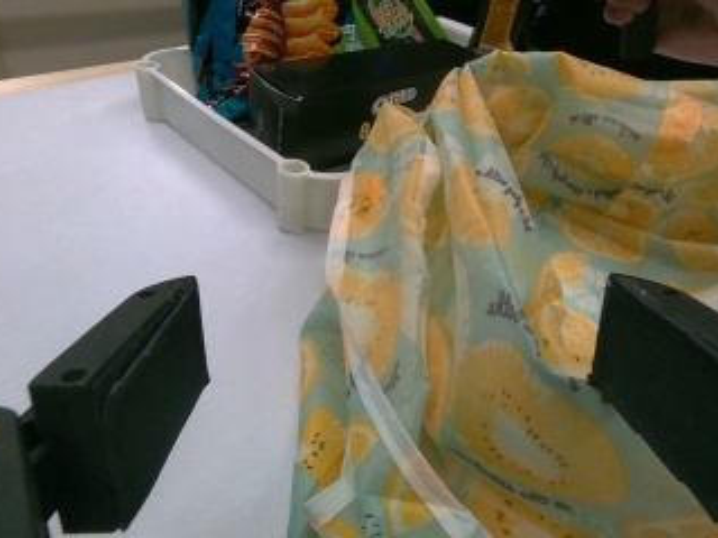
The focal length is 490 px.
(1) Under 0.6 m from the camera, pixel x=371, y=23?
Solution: Yep
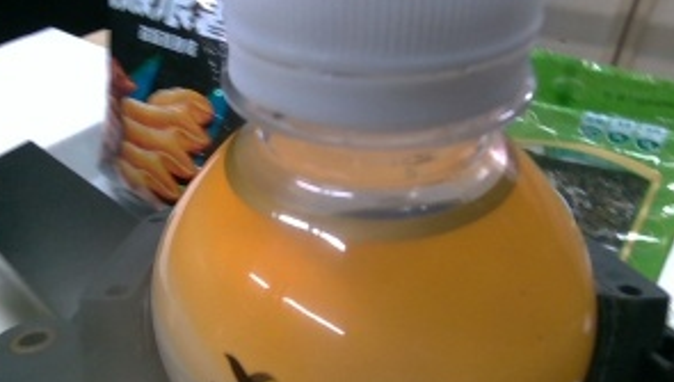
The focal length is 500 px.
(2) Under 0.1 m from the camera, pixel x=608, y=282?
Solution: Yep
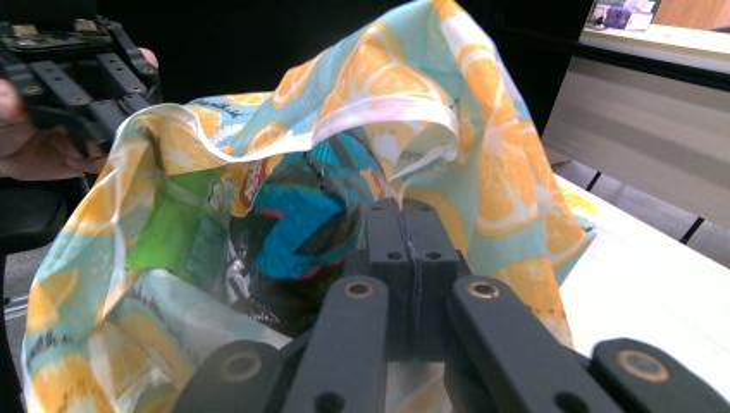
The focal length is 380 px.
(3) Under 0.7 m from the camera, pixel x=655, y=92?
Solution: Nope
